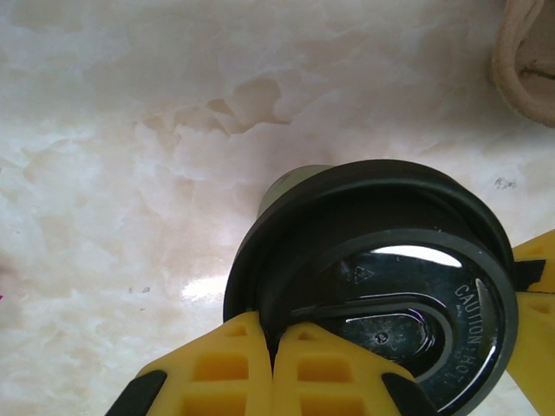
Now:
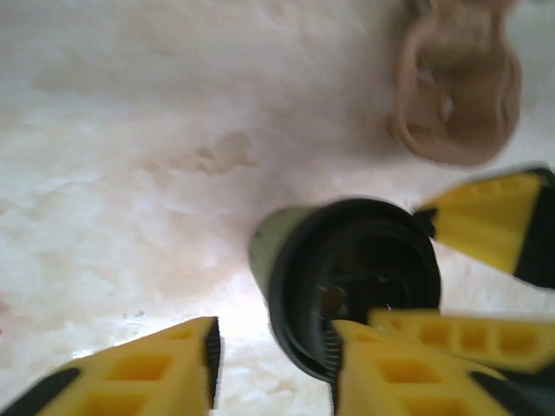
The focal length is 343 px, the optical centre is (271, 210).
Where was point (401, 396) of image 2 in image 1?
on the gripper
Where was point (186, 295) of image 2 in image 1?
[196, 275]
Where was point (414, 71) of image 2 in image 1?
out of view
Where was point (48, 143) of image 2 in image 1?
[36, 92]
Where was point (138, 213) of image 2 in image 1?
[140, 178]
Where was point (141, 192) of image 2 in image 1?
[143, 154]
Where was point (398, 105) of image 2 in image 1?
[505, 32]
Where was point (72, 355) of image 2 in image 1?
[79, 324]
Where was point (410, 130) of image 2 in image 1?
[523, 73]
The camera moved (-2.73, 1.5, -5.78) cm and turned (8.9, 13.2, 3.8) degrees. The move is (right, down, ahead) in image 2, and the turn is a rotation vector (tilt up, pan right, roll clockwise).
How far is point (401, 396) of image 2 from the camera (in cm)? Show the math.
Same point in image 1: it moves with the camera, so can't triangulate
Estimated depth ≈ 5.8 cm
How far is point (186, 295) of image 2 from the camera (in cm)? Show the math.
Same point in image 1: (196, 275)
Lens distortion: small
With the camera's turn undone = (196, 275) rotated by (-8.9, -13.2, -3.8) degrees = (108, 349)
Disparity in x = 108 − 186 = -78 px
Pixels from centre = 108 − 271 = -163 px
Depth = (focal length × move right − pixels from centre × move ahead) ÷ disparity = (343 × (-2.73) − (-163) × (-5.78)) ÷ (-78) = (-936.39 − 942.14) ÷ (-78) = -1878.53 ÷ (-78) = 24.1 cm
